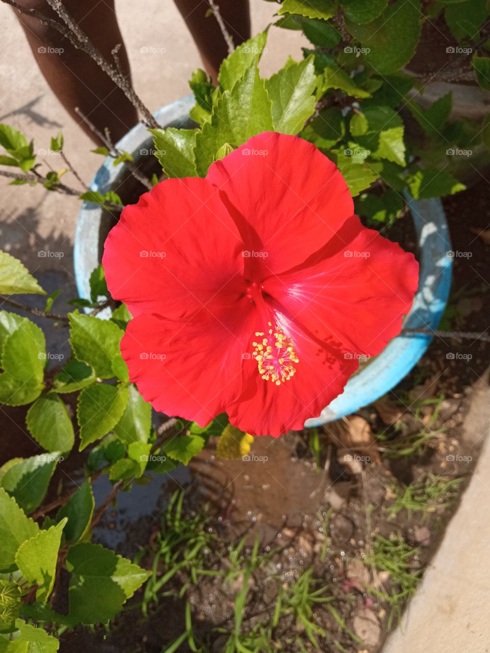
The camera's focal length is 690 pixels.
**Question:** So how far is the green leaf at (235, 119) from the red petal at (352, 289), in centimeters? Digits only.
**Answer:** 9.3

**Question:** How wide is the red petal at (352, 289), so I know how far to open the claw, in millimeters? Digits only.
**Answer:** 59

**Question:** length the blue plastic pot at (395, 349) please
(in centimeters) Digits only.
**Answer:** 26.6

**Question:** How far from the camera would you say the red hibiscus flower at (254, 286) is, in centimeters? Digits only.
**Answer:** 31.8

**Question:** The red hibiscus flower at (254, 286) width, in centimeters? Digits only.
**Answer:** 12.3

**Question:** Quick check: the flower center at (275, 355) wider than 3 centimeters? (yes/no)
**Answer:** no

